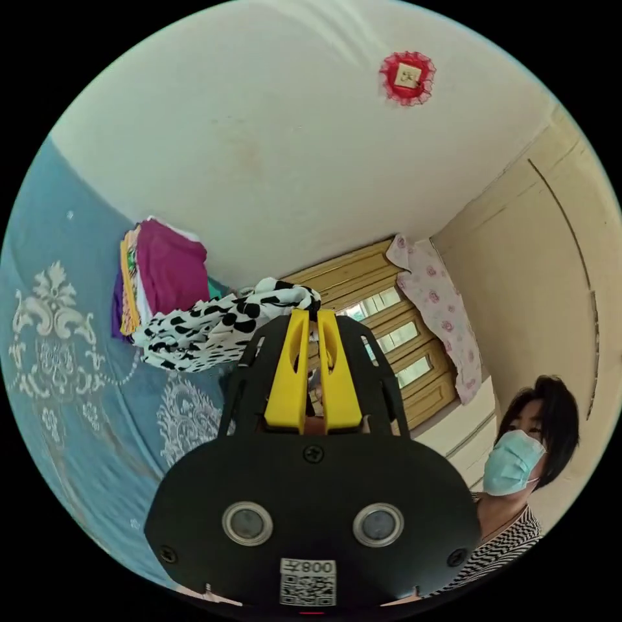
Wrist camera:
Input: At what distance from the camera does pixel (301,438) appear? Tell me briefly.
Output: Pixel (301,438) sits 0.051m from the camera.
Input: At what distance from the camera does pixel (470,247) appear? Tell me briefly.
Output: Pixel (470,247) sits 1.736m from the camera.
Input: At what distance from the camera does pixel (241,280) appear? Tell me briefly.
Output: Pixel (241,280) sits 1.403m from the camera.
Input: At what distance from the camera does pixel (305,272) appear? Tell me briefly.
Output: Pixel (305,272) sits 1.693m from the camera.
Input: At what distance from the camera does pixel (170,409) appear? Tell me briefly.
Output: Pixel (170,409) sits 0.391m from the camera.
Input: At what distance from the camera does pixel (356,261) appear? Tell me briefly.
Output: Pixel (356,261) sits 1.685m from the camera.
